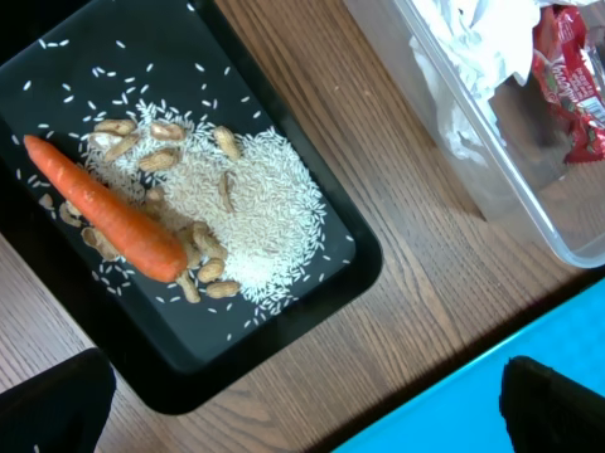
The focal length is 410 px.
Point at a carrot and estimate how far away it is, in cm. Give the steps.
Position in the image: (146, 244)
Endpoints: (33, 161), (181, 271)
Span in the image = sqrt((181 - 33)**2 + (271 - 161)**2) = 184 px
Actual span ~ 12.2 cm
Distance = focal length * actual span / span in the image = 410 * 12.2 / 184 = 27.2 cm
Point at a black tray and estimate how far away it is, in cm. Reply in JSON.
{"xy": [174, 376], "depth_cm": 30.4}
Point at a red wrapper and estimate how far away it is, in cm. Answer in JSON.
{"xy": [561, 67], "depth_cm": 25.3}
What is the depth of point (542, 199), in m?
0.311
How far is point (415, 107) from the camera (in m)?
0.293
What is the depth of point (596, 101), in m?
0.251
